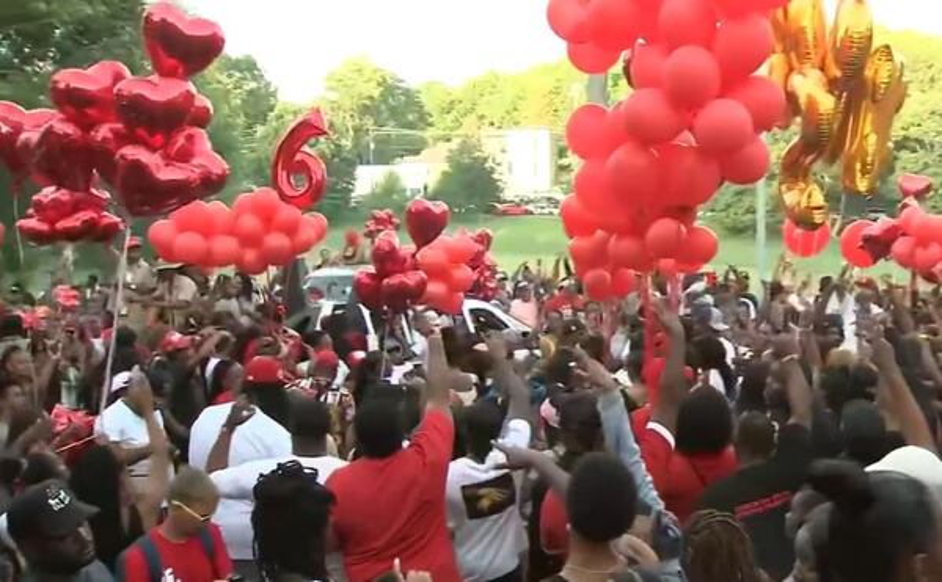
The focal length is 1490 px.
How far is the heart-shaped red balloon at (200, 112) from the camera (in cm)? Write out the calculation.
Edges: (201, 94), (192, 126)
Physical span ≈ 20.5 cm
Apparent span = sqrt((201 - 192)^2 + (126 - 94)^2) = 33 px
Distance from the camera = focal length * physical span / apparent span = 1490 * 20.5 / 33 = 925.6 cm
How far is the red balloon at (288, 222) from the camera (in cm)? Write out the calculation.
Edges: (292, 205), (282, 233)
Physical span ≈ 24.8 cm
Apparent span = sqrt((292 - 282)^2 + (233 - 205)^2) = 30 px
Distance from the camera = focal length * physical span / apparent span = 1490 * 24.8 / 30 = 1231.7 cm
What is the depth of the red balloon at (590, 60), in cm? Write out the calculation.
Edges: (567, 46), (617, 61)
Physical span ≈ 32.4 cm
Apparent span = sqrt((617 - 567)^2 + (61 - 46)^2) = 52 px
Distance from the camera = focal length * physical span / apparent span = 1490 * 32.4 / 52 = 928.4 cm
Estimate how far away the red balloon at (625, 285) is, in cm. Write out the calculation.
Edges: (622, 268), (622, 297)
Physical span ≈ 19.5 cm
Apparent span = 297 - 268 = 29 px
Distance from the camera = focal length * physical span / apparent span = 1490 * 19.5 / 29 = 1001.9 cm
